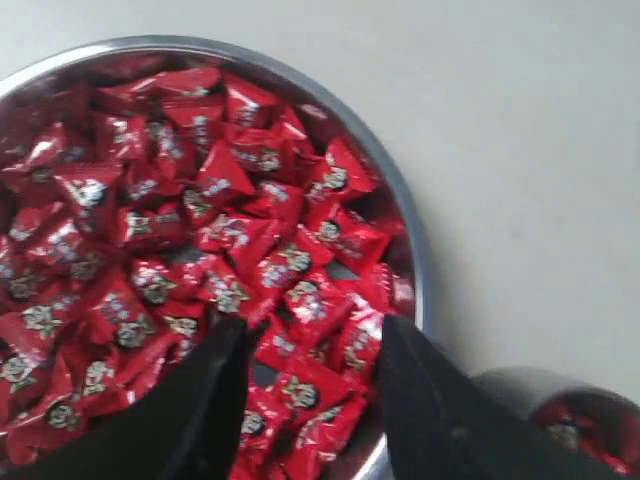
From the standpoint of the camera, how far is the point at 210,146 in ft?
0.798

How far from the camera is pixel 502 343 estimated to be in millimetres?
249

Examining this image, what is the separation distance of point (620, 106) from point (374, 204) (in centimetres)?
16.5

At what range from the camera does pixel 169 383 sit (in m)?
0.084

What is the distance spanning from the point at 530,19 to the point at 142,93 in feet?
0.746

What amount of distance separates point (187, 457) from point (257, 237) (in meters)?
0.166

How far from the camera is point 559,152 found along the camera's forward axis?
0.277 metres

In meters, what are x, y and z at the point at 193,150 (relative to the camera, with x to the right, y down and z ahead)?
(-0.060, -0.033, 0.237)

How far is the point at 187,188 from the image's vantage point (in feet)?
0.795

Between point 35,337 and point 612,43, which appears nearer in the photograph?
point 35,337

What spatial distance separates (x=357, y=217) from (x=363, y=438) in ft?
0.328

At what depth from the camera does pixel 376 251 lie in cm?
23.7

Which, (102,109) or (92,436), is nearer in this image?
(92,436)

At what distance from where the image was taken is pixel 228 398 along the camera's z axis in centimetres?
9.6

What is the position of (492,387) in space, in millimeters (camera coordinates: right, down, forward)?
(68, 66, 195)

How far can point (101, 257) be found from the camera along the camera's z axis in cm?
21.7

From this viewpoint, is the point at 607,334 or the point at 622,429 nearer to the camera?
the point at 622,429

